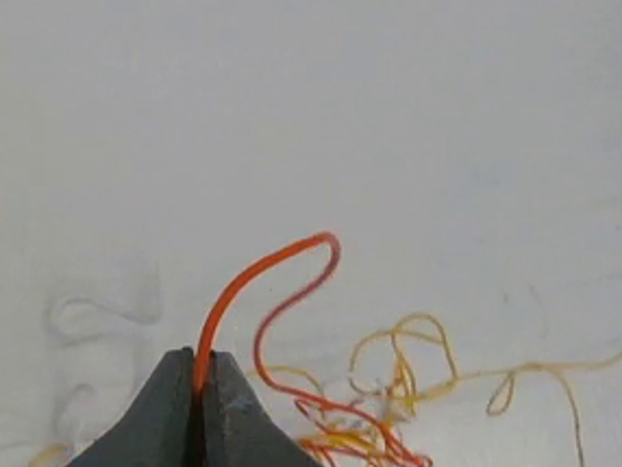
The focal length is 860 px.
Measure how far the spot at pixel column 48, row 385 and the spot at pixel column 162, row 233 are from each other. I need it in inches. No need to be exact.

Going straight from the spot at pixel column 48, row 385 to the spot at pixel column 162, row 233 covers 4 in.

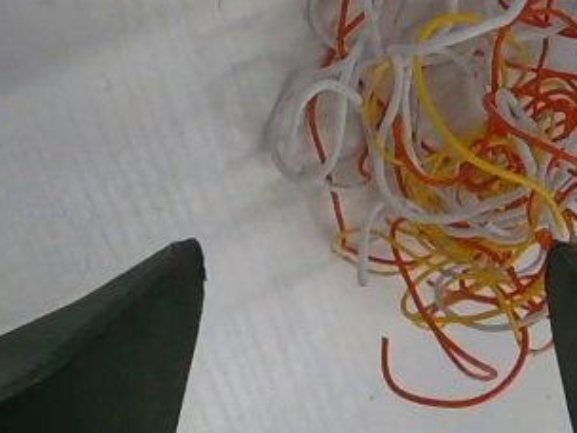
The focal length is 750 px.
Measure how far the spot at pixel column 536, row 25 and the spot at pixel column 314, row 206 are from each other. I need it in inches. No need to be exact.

Going straight from the spot at pixel column 536, row 25 to the spot at pixel column 314, row 206 covers 4 in.

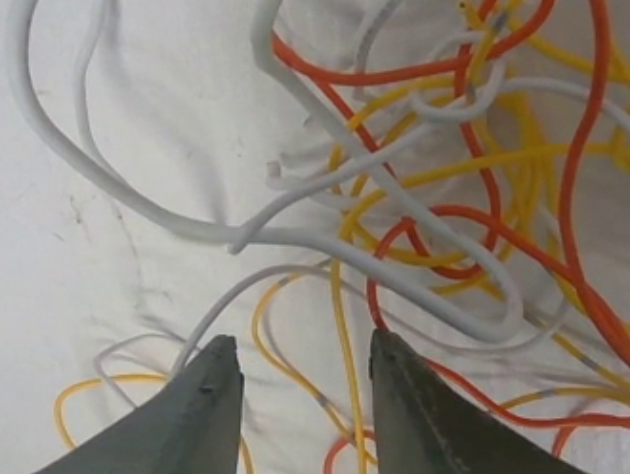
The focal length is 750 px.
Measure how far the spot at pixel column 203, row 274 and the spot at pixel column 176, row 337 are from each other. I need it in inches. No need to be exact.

Going straight from the spot at pixel column 203, row 274 to the spot at pixel column 176, row 337 covers 1 in.

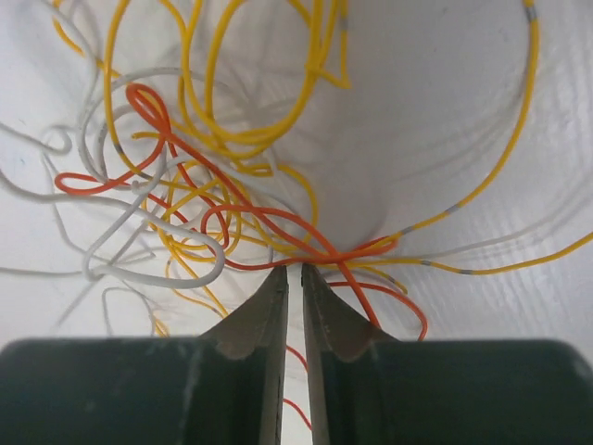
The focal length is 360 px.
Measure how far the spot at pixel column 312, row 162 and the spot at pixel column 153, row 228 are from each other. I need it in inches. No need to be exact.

Going straight from the spot at pixel column 312, row 162 to the spot at pixel column 153, row 228 covers 4 in.

